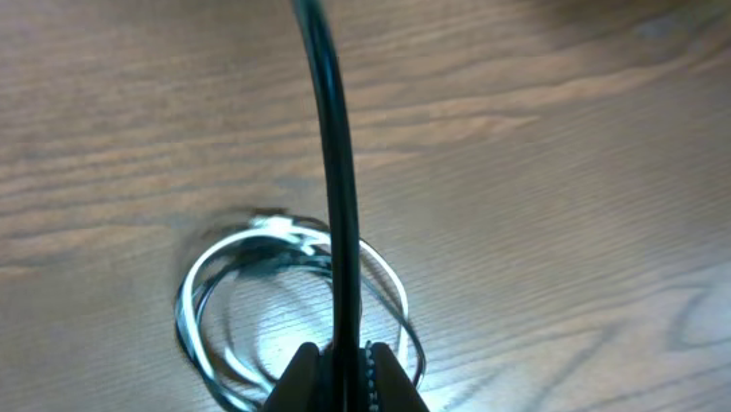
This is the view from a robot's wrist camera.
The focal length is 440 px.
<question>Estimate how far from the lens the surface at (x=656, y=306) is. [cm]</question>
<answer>The surface at (x=656, y=306) sits about 37.1 cm away.</answer>
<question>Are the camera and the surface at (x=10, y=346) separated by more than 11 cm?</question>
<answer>Yep.</answer>
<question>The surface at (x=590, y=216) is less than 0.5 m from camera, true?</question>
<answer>Yep.</answer>
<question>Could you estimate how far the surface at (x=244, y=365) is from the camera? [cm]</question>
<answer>Looks like 30.5 cm.</answer>
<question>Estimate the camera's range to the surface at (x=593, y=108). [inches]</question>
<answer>13.9 in from the camera.</answer>
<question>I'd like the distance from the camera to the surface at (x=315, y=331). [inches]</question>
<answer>12.4 in from the camera.</answer>
